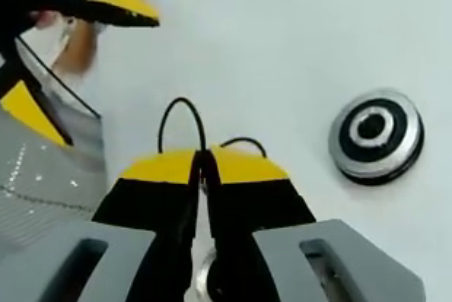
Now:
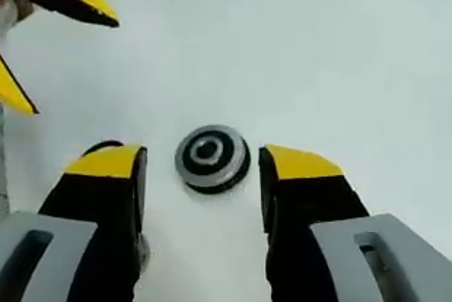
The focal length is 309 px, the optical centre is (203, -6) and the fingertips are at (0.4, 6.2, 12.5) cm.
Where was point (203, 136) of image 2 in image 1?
[364, 108]
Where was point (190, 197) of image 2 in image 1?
[348, 192]
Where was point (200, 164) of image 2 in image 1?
[365, 146]
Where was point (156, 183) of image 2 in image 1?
[302, 180]
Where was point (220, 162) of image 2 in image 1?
[391, 142]
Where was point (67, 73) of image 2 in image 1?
[164, 76]
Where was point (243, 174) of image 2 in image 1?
[417, 154]
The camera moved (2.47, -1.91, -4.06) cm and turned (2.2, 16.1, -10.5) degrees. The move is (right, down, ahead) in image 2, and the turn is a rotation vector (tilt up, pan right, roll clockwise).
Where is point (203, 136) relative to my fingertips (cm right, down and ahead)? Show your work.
Match in image 1: (364, 108)
Lens distortion: too large to triangulate
Estimated depth ≈ 17.2 cm
Right of the camera ≈ 0.0 cm
Down from the camera ≈ 8.5 cm
Offset = (right, down, depth) - fingertips = (0.0, 8.5, 17.2) - (0.4, 6.2, 12.5) = (-0.4, 2.3, 4.7) cm
Between the fingers? no
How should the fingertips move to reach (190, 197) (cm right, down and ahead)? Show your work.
Match in image 1: (348, 192)
Lens distortion: too large to triangulate
Estimated depth ≈ 15.5 cm
Right of the camera ≈ -0.8 cm
Down from the camera ≈ 12.1 cm
Offset = (right, down, depth) - fingertips = (-0.8, 12.1, 15.5) - (0.4, 6.2, 12.5) = (-1.2, 5.9, 3.0) cm
Between the fingers? no
